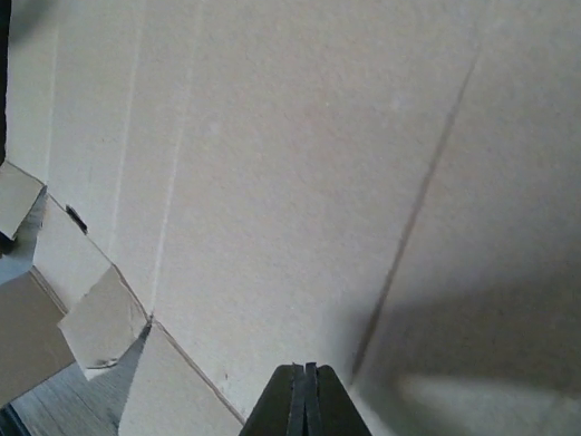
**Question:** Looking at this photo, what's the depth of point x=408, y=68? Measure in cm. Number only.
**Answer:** 8.9

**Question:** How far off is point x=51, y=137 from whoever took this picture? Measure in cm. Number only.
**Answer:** 26.0

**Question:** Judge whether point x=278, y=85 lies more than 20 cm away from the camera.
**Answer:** No.

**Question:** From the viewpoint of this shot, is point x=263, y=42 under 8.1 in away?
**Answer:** Yes.

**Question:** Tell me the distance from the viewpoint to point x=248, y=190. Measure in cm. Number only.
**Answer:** 12.8

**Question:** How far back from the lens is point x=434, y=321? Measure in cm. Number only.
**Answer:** 8.6

